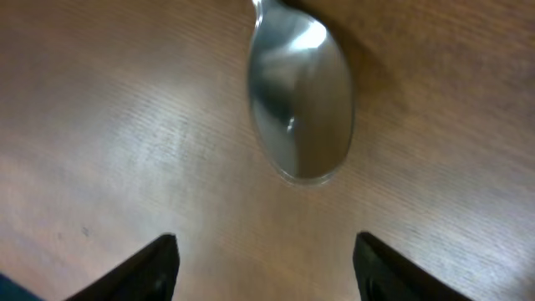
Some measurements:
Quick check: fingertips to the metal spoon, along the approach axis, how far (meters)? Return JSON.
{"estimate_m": 0.036}

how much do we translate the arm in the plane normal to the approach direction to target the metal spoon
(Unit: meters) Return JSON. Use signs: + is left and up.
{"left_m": -0.013, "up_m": 0.051}

